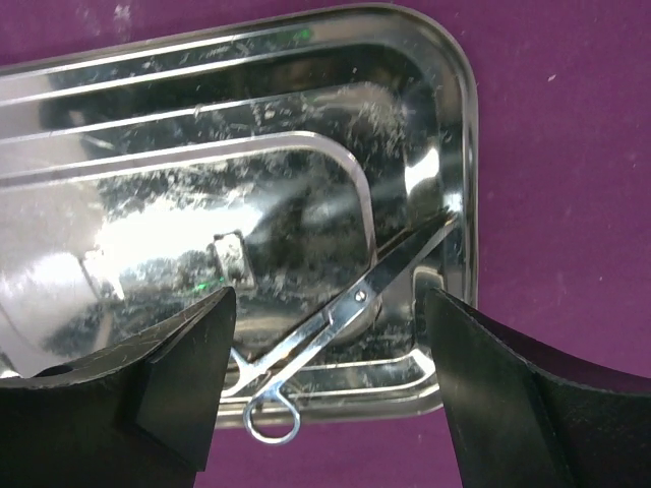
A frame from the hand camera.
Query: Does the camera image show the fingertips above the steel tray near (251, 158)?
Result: No
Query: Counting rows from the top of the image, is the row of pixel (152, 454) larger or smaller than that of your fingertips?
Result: Larger
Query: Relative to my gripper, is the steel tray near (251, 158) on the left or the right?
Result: Left
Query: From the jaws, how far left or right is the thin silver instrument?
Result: 0.9 centimeters to the right
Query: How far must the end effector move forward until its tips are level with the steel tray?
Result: Approximately 3.5 centimeters
